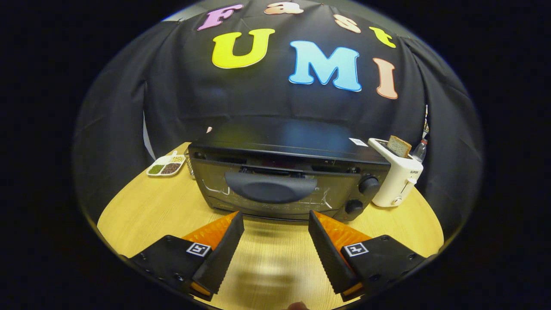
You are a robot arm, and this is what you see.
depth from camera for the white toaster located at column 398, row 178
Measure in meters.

0.227 meters

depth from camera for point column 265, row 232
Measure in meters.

0.229 meters

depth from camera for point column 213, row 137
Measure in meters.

0.200 meters

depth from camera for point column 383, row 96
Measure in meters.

0.562 meters

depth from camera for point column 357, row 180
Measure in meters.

0.175 meters

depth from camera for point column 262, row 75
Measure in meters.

0.556 meters

